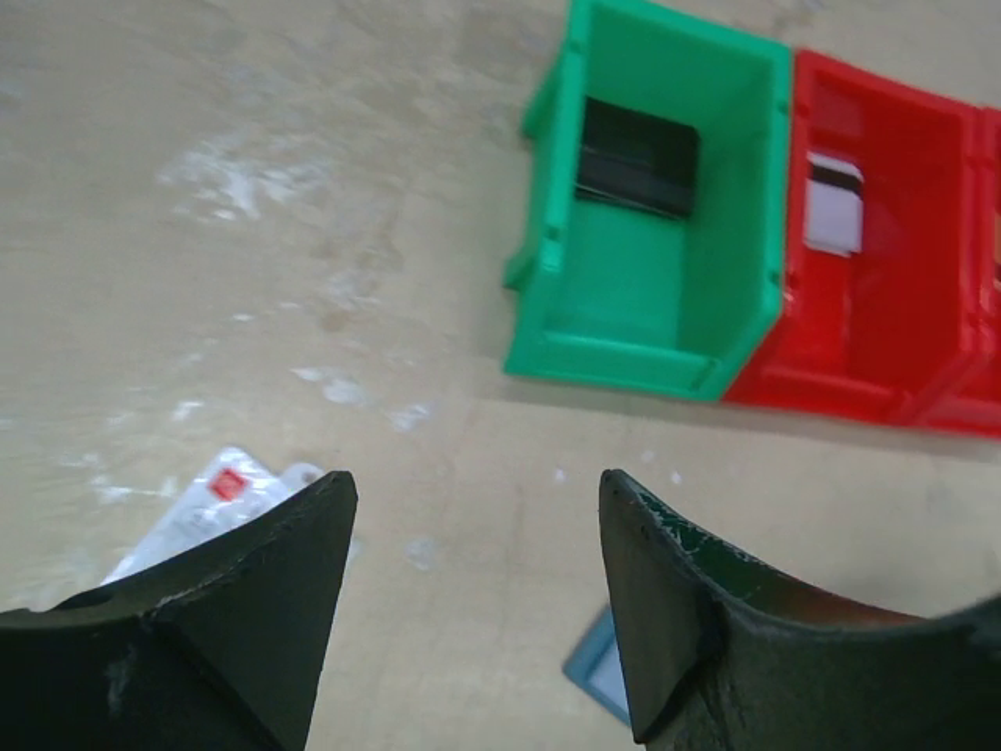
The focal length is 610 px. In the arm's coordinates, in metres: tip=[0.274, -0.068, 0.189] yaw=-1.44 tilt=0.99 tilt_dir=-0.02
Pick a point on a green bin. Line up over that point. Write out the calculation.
Green bin: at (548, 235)
Going straight down, the gripper lands at: (412, 475)
Offset right in the image ≈ 0.049 m
Offset up in the image ≈ 0.104 m
Image right, in the arm's axes = (cos(yaw), sin(yaw)) = (cos(-1.44), sin(-1.44)) = (0.130, -0.991)
Image up, in the arm's axes = (-sin(yaw), cos(yaw)) = (0.991, 0.130)
Move = offset right · image right + offset up · image up = 0.049 · (0.130, -0.991) + 0.104 · (0.991, 0.130) = (0.109, -0.035) m
New position = tip + move = (0.274, -0.068) + (0.109, -0.035) = (0.383, -0.103) m
Distance to move = √(0.109² + (-0.035)²) = 0.114 m
Lined up already (within 0.02 m)? 0.114 ≥ 0.02, so no
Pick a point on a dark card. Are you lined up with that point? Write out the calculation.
Dark card: at (638, 157)
Going straight down, the gripper lands at: (412, 475)
Offset right in the image ≈ 0.124 m
Offset up in the image ≈ 0.182 m
Image right, in the arm's axes = (cos(yaw), sin(yaw)) = (cos(-1.44), sin(-1.44)) = (0.130, -0.991)
Image up, in the arm's axes = (-sin(yaw), cos(yaw)) = (0.991, 0.130)
Move = offset right · image right + offset up · image up = 0.124 · (0.130, -0.991) + 0.182 · (0.991, 0.130) = (0.196, -0.099) m
New position = tip + move = (0.274, -0.068) + (0.196, -0.099) = (0.470, -0.167) m
Distance to move = √(0.196² + (-0.099)²) = 0.220 m
Lined up (within 0.02 m)? 0.220 ≥ 0.02, so no
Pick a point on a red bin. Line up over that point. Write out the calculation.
Red bin: at (907, 391)
Going straight down, the gripper lands at: (412, 475)
Offset right in the image ≈ 0.272 m
Offset up in the image ≈ 0.047 m
Image right, in the arm's axes = (cos(yaw), sin(yaw)) = (cos(-1.44), sin(-1.44)) = (0.130, -0.991)
Image up, in the arm's axes = (-sin(yaw), cos(yaw)) = (0.991, 0.130)
Move = offset right · image right + offset up · image up = 0.272 · (0.130, -0.991) + 0.047 · (0.991, 0.130) = (0.082, -0.263) m
New position = tip + move = (0.274, -0.068) + (0.082, -0.263) = (0.356, -0.331) m
Distance to move = √(0.082² + (-0.263)²) = 0.275 m
Lined up already (within 0.02 m)? 0.275 ≥ 0.02, so no
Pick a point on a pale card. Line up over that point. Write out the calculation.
Pale card: at (834, 204)
Going straight down, the gripper lands at: (412, 475)
Offset right in the image ≈ 0.262 m
Offset up in the image ≈ 0.171 m
Image right, in the arm's axes = (cos(yaw), sin(yaw)) = (cos(-1.44), sin(-1.44)) = (0.130, -0.991)
Image up, in the arm's axes = (-sin(yaw), cos(yaw)) = (0.991, 0.130)
Move = offset right · image right + offset up · image up = 0.262 · (0.130, -0.991) + 0.171 · (0.991, 0.130) = (0.204, -0.237) m
New position = tip + move = (0.274, -0.068) + (0.204, -0.237) = (0.478, -0.305) m
Distance to move = √(0.204² + (-0.237)²) = 0.313 m
Lined up already (within 0.02 m)? 0.313 ≥ 0.02, so no
